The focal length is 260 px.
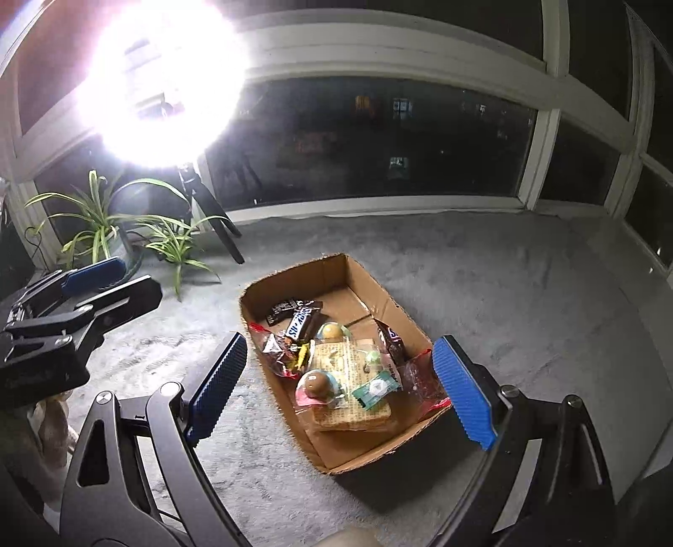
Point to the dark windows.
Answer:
(370,138)

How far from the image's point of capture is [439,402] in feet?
0.751

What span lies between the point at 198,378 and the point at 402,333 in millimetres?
267

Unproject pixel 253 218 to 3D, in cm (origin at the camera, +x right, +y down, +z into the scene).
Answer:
(-19.0, -10.9, 56.4)

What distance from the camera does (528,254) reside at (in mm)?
467

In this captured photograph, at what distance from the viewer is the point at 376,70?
0.372 meters

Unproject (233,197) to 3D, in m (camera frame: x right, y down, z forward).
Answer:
(-0.242, -0.161, 0.560)

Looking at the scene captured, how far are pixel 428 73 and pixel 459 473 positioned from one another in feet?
2.064

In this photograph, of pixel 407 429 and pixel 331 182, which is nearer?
pixel 407 429

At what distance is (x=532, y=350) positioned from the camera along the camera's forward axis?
0.299 m

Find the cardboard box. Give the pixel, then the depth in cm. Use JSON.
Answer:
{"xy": [378, 295], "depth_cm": 33.7}

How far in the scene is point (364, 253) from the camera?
47.9 centimetres

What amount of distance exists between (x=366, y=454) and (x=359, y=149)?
54.4 cm

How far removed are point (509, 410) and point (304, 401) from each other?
0.683ft

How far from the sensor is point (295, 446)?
0.234 m

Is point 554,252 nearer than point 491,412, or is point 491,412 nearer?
point 491,412

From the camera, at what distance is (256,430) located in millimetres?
245

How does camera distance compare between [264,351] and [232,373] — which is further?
[264,351]

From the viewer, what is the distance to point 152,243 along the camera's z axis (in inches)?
13.98
